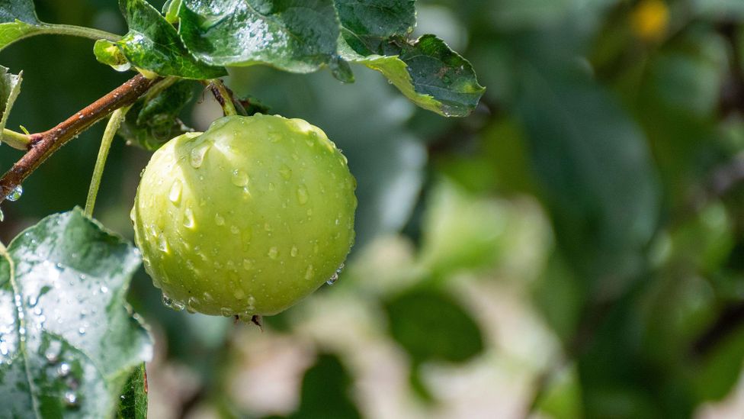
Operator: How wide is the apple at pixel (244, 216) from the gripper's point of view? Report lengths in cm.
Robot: About 6 cm across.
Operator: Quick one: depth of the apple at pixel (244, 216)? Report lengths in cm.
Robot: It's 35 cm away.
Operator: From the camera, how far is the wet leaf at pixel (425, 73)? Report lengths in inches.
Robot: 14 in or so.
